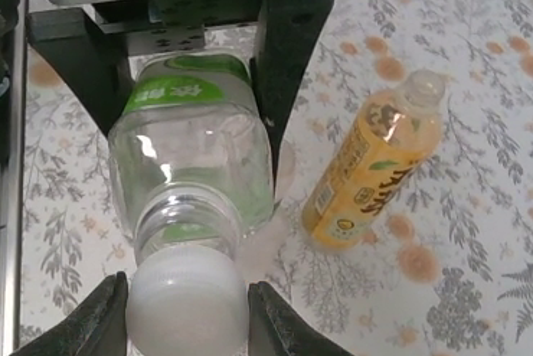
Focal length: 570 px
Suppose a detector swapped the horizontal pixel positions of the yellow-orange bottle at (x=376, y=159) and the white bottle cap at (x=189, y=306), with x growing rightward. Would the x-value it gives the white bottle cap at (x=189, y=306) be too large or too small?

too large

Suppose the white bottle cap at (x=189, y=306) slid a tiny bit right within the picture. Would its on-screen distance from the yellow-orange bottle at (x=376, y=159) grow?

no

